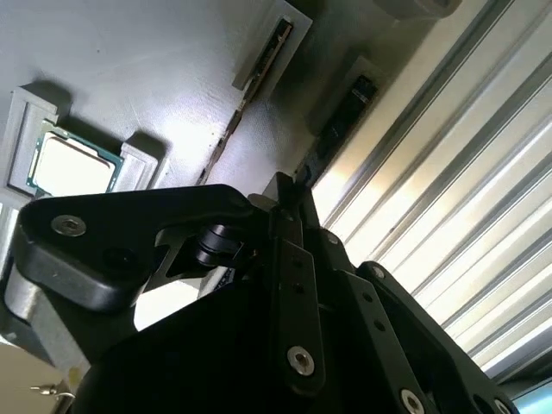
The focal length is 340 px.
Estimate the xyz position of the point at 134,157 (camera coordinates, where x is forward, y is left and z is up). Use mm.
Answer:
(157, 65, 23)

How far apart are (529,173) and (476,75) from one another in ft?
0.214

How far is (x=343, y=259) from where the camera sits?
0.366 feet

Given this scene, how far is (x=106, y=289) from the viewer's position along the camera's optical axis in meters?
0.065

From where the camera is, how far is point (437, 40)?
0.149 metres

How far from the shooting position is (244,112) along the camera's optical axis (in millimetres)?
156

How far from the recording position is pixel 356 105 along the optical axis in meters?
0.137

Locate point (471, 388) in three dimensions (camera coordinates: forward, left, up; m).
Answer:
(0.076, -0.044, -0.041)

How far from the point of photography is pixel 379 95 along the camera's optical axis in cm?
16.0

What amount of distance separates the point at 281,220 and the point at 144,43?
0.097m

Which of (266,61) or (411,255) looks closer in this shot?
(266,61)

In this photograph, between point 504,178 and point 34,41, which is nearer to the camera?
point 34,41

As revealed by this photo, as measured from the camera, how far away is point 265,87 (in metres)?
0.147

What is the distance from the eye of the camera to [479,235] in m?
0.199

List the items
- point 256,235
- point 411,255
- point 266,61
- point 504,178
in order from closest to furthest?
point 256,235 < point 266,61 < point 504,178 < point 411,255

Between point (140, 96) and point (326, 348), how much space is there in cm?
13.3

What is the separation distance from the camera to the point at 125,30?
14.0 cm

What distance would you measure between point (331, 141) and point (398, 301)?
0.233 feet

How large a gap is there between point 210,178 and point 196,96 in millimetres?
41

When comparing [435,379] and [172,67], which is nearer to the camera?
[435,379]

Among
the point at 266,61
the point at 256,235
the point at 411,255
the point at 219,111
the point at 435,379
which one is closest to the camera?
the point at 435,379

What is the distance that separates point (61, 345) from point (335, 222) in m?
0.151

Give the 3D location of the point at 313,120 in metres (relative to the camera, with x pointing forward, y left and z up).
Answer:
(0.159, -0.018, 0.040)
